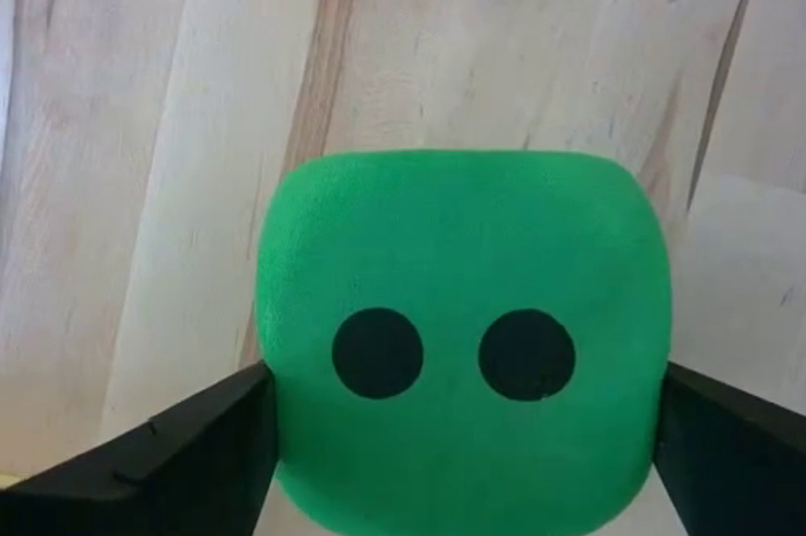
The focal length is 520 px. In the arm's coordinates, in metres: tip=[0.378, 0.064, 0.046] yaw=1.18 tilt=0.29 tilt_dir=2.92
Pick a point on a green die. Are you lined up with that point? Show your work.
Green die: at (465, 290)
Going straight down, the gripper lands at: (465, 375)
Offset right in the picture ≈ 0.000 m
Offset up in the picture ≈ 0.019 m
Picture right, in the arm's axes = (cos(yaw), sin(yaw)) = (cos(1.18), sin(1.18)) = (0.381, 0.925)
Picture up, in the arm's axes = (-sin(yaw), cos(yaw)) = (-0.925, 0.381)
Move = offset right · picture right + offset up · picture up = 0.000 · (0.381, 0.925) + 0.019 · (-0.925, 0.381) = (-0.018, 0.007) m
New position = tip + move = (0.378, 0.064) + (-0.018, 0.007) = (0.360, 0.071) m
Length of the move = √((-0.018)² + 0.007²) = 0.019 m
Lined up (within 0.02 m)? 0.019 < 0.02, so yes
